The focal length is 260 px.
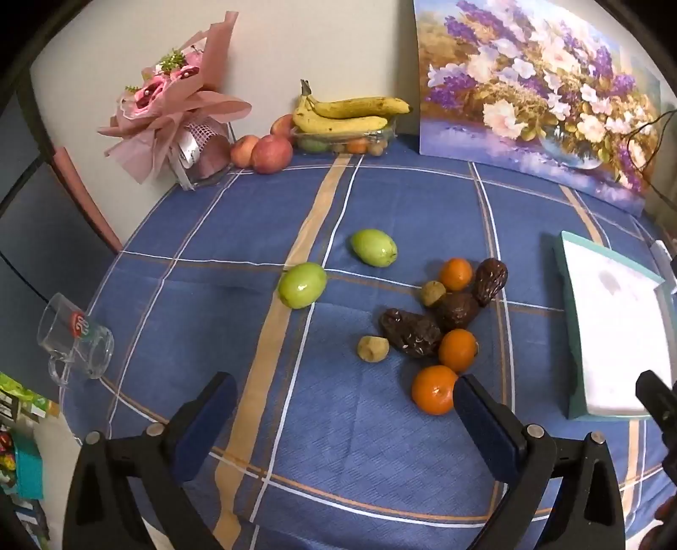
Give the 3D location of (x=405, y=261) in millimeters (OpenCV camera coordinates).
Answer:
(69, -39, 274)

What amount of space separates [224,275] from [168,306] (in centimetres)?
9.0

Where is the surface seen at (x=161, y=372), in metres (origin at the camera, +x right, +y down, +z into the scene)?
(-0.205, 0.085, 0.234)

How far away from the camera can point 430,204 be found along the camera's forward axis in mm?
320

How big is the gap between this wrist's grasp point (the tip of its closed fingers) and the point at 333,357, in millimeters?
99

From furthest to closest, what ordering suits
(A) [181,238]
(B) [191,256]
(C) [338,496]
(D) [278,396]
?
(A) [181,238]
(B) [191,256]
(D) [278,396]
(C) [338,496]

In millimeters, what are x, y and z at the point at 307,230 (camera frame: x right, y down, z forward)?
(-43, -84, 318)

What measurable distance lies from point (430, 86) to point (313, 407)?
0.48m

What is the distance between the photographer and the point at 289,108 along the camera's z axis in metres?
0.43

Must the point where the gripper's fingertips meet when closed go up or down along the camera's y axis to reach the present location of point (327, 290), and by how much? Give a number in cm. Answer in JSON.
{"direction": "up", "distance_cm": 4.1}

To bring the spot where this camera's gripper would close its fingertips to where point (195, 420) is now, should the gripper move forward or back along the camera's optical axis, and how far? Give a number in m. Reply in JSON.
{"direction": "back", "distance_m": 0.062}

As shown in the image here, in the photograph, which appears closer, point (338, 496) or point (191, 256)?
point (338, 496)

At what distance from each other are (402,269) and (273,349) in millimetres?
155

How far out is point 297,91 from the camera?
1.312 ft

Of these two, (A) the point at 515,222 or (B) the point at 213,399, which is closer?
(B) the point at 213,399

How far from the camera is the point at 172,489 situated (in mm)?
39

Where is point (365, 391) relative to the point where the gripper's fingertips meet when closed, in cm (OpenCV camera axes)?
(2.0, 4.4, 7.7)

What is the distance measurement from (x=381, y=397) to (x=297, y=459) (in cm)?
8.8

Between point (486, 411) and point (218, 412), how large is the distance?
0.10 m

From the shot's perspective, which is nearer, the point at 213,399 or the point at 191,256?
the point at 213,399

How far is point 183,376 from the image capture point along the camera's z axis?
0.752 feet

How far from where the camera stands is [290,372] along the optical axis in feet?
0.73

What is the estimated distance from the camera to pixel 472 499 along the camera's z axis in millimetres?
141

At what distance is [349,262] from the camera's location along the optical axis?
28.3 cm

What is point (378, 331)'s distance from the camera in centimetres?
23.5

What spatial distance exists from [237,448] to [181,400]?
0.271 ft

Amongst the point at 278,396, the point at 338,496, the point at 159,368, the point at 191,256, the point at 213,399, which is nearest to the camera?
the point at 213,399
